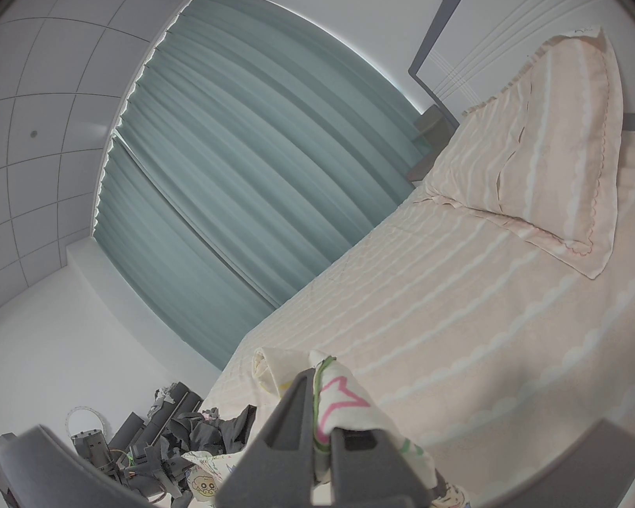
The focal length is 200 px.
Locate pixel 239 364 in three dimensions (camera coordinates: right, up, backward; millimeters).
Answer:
(-424, -600, -964)

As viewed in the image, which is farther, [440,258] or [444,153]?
[444,153]

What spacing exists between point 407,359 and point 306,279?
1.324 meters

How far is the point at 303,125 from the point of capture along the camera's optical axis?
3.902 ft

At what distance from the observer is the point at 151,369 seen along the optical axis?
6.197 feet

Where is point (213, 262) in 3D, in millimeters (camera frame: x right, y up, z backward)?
(-926, -63, -1679)

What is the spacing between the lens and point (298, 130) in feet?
3.959

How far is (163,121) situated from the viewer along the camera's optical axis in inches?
50.36

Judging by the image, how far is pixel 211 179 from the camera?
1.406 meters

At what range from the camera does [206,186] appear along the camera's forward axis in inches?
56.45

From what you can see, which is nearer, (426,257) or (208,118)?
(426,257)

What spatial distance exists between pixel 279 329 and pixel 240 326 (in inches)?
48.05

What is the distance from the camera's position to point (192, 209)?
1516 millimetres

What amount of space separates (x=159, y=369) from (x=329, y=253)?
2530 mm

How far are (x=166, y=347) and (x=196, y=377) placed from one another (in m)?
0.539

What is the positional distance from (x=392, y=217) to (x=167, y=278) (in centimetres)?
225.2

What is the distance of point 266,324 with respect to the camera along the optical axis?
124.8 centimetres

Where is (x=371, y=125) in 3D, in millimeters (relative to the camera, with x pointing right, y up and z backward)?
(348, 828, -1162)

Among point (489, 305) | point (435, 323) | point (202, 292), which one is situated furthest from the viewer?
point (202, 292)

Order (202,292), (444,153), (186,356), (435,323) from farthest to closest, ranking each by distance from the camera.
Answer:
1. (186,356)
2. (202,292)
3. (444,153)
4. (435,323)

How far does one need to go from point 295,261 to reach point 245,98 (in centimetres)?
124.0

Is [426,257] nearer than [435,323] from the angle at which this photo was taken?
No

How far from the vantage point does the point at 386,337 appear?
0.349m
